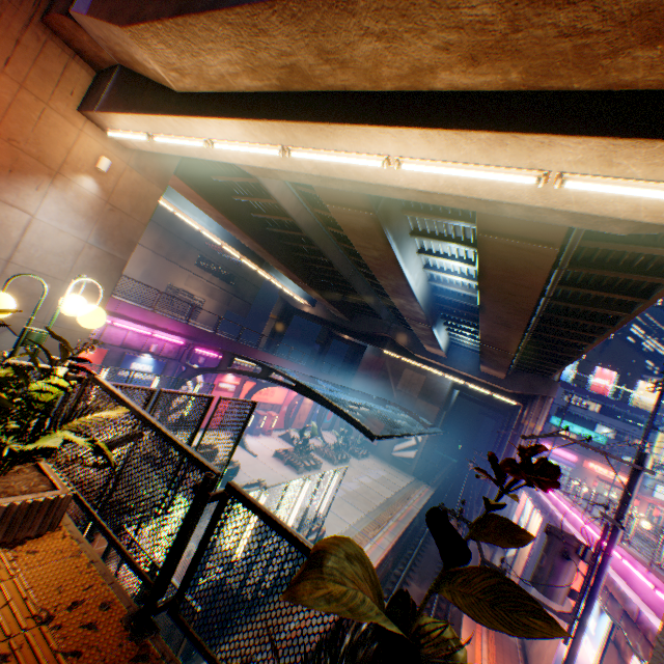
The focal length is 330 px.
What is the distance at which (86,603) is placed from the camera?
2648 mm

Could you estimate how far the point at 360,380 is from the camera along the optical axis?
4703 centimetres

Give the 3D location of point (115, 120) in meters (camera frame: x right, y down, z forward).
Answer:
(-6.09, -5.94, 9.34)

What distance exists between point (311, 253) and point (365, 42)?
67.3 ft

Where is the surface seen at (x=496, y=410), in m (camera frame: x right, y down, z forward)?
(27.69, 13.19, 55.91)

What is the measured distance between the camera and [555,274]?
10836 millimetres

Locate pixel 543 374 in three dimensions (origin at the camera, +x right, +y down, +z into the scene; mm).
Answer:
(18452, 3672, 29016)

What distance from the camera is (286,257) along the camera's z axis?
2534 cm

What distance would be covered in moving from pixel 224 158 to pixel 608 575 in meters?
17.0

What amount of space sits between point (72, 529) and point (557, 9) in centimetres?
720

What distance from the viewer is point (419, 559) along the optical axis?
905 inches

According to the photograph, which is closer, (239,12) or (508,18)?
(508,18)

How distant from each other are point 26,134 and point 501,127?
12.0 metres

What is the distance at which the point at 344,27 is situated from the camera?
4.57m

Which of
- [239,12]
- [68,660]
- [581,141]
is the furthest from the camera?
[239,12]

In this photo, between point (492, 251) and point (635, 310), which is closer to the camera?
point (492, 251)

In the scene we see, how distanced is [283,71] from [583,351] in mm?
21393

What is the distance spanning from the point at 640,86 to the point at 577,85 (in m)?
0.62

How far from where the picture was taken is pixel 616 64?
3648 millimetres

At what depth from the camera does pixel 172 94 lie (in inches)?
312

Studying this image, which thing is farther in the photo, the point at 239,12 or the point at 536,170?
the point at 239,12

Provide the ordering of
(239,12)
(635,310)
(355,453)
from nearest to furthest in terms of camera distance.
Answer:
1. (239,12)
2. (635,310)
3. (355,453)

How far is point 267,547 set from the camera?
34.7 ft
